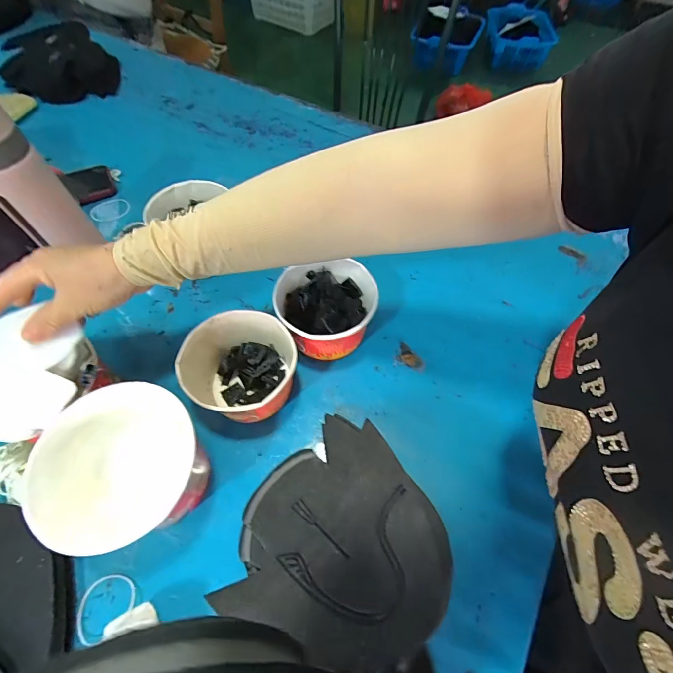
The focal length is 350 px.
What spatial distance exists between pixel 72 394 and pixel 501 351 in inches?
19.30

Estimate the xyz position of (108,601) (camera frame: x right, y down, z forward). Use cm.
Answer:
(-21.4, 24.8, 32.9)

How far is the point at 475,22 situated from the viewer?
1.93 metres

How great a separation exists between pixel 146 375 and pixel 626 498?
0.47 metres

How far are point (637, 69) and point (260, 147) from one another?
24.83 inches

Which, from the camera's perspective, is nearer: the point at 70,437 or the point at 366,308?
the point at 70,437

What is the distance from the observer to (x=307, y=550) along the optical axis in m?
0.32

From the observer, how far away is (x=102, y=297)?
0.980ft

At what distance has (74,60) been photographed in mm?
719

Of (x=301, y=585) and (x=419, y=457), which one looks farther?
(x=419, y=457)

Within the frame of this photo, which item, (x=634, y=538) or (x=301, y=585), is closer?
(x=634, y=538)

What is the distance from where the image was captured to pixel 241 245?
0.28 meters

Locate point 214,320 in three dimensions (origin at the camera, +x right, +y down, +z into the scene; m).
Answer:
(-0.137, -0.018, 0.395)

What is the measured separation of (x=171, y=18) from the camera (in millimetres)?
1230

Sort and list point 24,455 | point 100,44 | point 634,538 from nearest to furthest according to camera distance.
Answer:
1. point 634,538
2. point 24,455
3. point 100,44

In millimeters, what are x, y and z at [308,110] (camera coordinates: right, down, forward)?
(-59, -471, 730)

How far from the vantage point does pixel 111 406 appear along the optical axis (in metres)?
0.32

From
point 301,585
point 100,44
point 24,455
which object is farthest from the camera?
point 100,44

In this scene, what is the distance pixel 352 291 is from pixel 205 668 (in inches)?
15.12

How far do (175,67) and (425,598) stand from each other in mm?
1033

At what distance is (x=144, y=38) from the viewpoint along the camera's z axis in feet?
3.33

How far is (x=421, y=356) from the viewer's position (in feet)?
1.53

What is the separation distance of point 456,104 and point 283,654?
7.246ft
